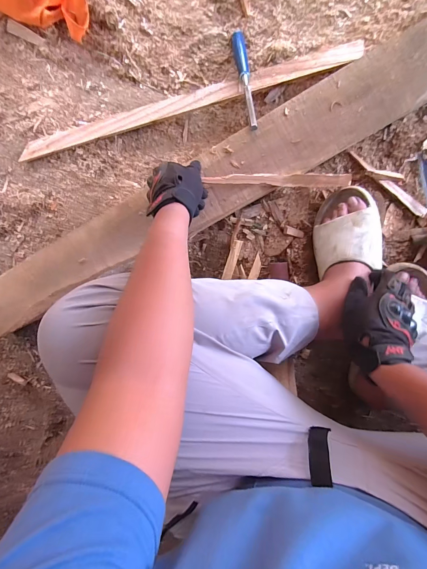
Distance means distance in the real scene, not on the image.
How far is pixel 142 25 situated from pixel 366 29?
441 mm

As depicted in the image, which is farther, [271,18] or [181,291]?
[271,18]

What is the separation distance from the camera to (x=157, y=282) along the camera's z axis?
0.33 m

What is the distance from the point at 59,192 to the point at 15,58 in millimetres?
293

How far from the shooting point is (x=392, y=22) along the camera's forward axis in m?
0.53

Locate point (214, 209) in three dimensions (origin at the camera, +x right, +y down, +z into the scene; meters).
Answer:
(0.001, -0.145, 0.551)

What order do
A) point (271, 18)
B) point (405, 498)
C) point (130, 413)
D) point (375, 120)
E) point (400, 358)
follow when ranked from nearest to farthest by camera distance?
point (130, 413) < point (405, 498) < point (400, 358) < point (375, 120) < point (271, 18)

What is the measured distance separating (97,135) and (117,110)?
0.223 ft

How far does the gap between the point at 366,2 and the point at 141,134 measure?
497 millimetres

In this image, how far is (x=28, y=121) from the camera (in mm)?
617

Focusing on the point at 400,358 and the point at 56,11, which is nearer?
the point at 400,358

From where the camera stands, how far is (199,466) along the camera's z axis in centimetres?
34.6

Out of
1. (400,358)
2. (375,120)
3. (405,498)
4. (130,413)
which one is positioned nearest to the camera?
(130,413)

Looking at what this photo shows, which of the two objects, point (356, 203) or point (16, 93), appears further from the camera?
point (16, 93)

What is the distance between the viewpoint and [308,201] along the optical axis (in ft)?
1.90

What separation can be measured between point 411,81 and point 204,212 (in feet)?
1.38

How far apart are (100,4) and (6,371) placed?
2.726 feet

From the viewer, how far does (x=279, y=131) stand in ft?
1.70

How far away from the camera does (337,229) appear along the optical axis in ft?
1.69

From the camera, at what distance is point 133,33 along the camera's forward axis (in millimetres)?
586

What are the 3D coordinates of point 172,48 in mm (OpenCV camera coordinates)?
(-85, -488, 587)

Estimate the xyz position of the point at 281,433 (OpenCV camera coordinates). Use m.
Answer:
(0.088, 0.191, 0.363)

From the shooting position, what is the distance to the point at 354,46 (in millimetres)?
533
